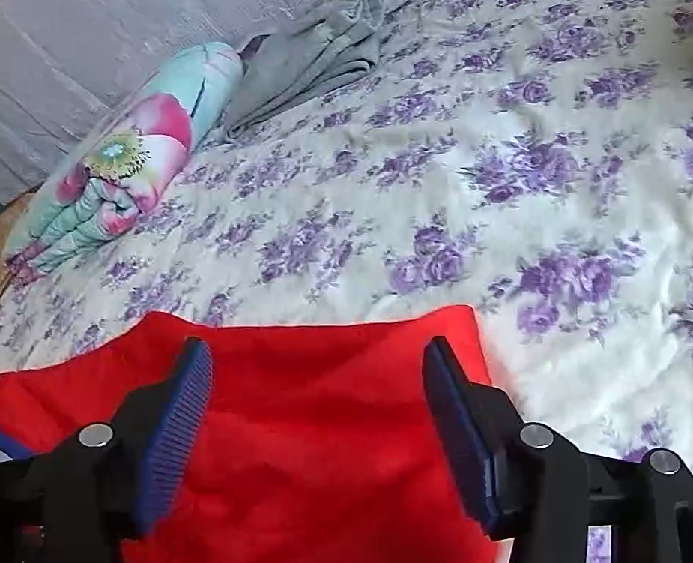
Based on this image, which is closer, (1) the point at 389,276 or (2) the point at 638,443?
(2) the point at 638,443

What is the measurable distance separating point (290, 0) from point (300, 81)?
29.1cm

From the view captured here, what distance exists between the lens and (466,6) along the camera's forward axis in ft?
1.570

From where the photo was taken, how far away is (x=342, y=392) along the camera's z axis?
17.3cm

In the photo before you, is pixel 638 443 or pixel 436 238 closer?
pixel 638 443

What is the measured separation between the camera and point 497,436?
82 mm

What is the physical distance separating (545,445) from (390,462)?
88 millimetres

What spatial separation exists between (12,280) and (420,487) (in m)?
0.893

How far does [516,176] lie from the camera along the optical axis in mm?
242

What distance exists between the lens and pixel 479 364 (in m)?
0.159

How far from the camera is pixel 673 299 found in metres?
0.142

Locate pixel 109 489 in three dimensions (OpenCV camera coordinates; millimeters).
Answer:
(-39, 36, 65)

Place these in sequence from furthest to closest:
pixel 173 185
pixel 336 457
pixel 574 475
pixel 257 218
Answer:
1. pixel 173 185
2. pixel 257 218
3. pixel 336 457
4. pixel 574 475

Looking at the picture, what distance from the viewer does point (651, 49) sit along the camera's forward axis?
0.248 meters

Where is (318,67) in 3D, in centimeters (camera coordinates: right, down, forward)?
(-3.4, -27.4, 54.7)

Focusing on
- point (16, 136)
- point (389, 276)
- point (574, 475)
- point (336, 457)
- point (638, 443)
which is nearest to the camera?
point (574, 475)

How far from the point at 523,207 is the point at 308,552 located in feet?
0.607

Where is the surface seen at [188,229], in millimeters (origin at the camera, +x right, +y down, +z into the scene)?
(-164, -52, 459)

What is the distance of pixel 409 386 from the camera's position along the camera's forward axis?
0.541 ft

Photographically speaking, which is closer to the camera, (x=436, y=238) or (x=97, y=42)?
(x=436, y=238)

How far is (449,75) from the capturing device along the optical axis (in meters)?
0.391

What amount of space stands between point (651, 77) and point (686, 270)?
0.165m

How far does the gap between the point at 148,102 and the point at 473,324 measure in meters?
0.622
